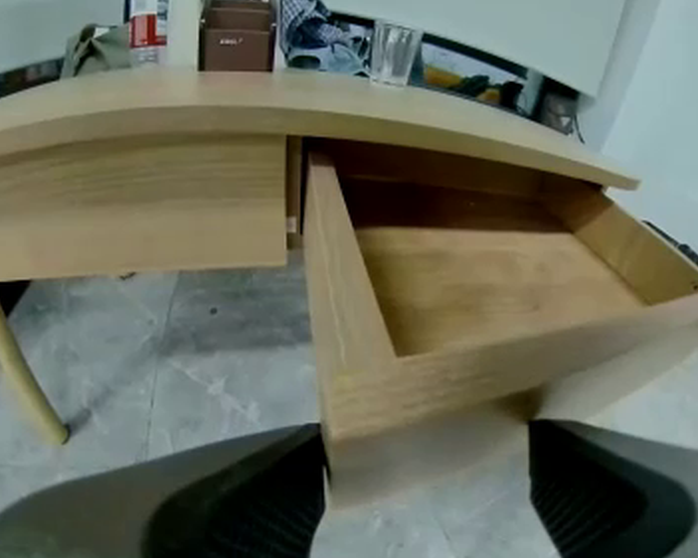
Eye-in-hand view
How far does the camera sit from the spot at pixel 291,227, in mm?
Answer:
The spot at pixel 291,227 is at a depth of 234 mm.
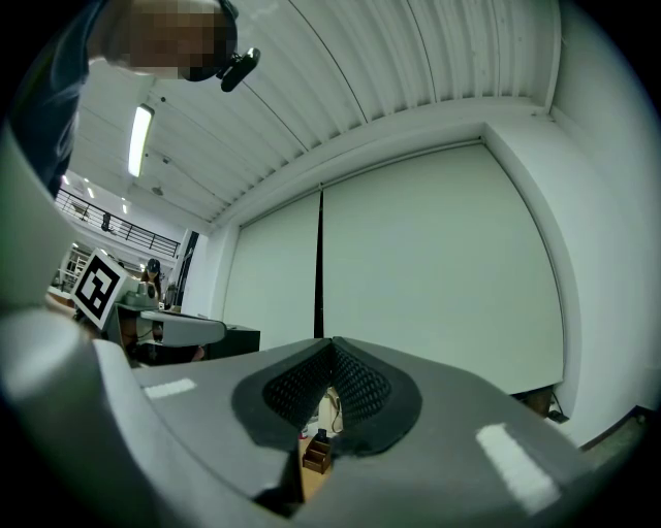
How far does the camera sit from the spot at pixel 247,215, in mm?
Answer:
The spot at pixel 247,215 is at a depth of 2154 mm.
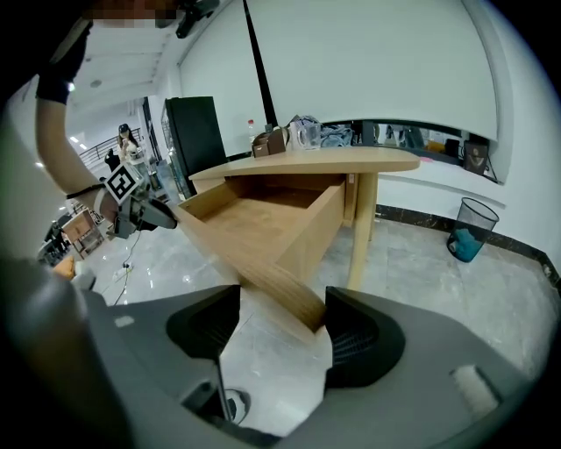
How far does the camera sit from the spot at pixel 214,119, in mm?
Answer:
The spot at pixel 214,119 is at a depth of 831 mm.
